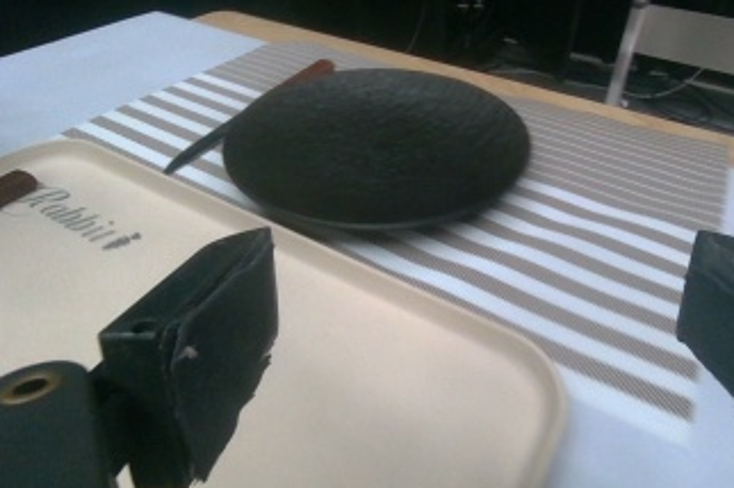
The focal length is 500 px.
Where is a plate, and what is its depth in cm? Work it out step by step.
Pixel: (374, 147)
Edge pixels: (224, 149), (529, 149)
Size in the image = 529 - 224 = 305 px
Real size ≈ 20.3 cm
Depth = focal length × real size / size in the image = 500 × 20.3 / 305 = 33.3 cm
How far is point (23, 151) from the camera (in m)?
0.33
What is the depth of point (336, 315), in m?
0.25
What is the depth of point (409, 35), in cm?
154.9
